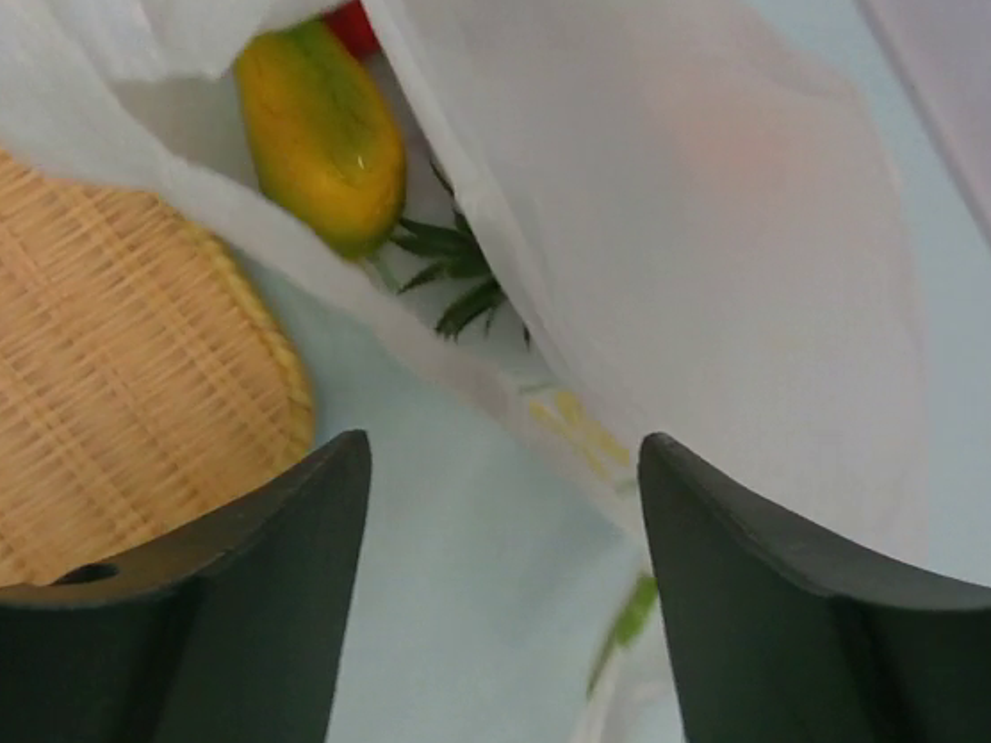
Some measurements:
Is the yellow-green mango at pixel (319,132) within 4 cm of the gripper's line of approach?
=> no
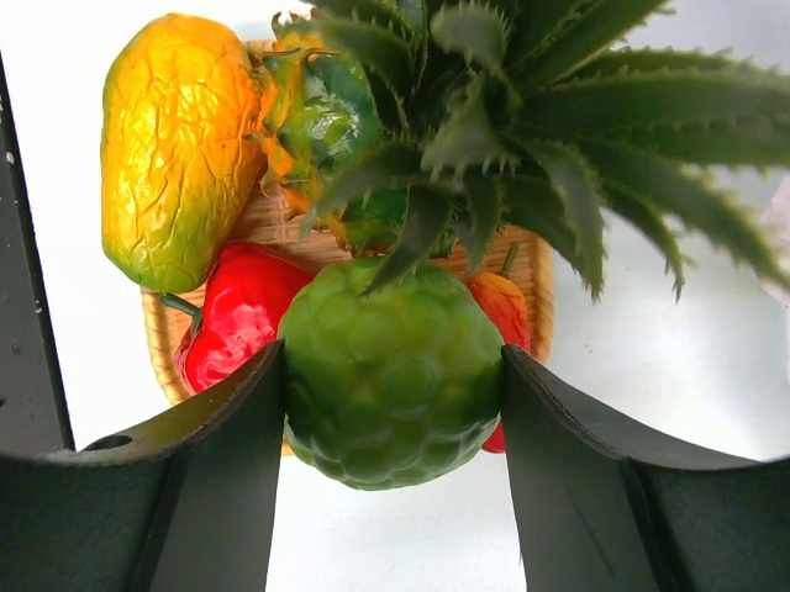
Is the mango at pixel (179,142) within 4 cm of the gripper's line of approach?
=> no
